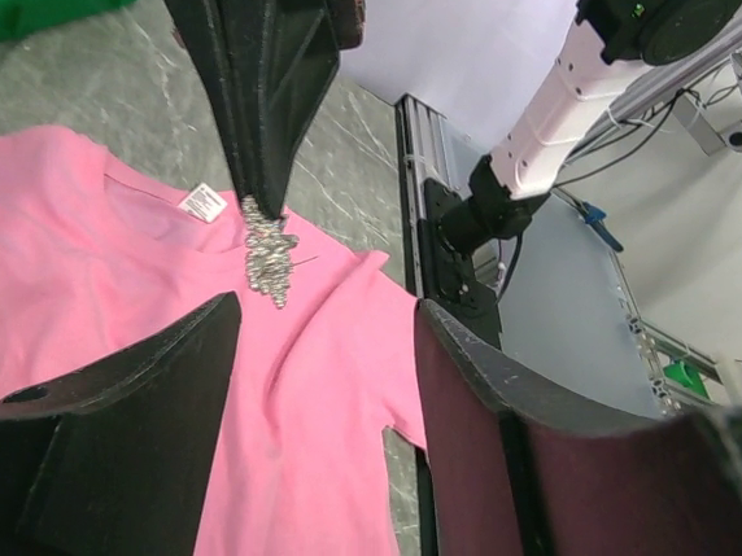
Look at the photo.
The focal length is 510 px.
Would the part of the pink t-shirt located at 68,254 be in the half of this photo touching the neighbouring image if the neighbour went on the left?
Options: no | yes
yes
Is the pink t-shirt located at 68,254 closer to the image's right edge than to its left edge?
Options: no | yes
no
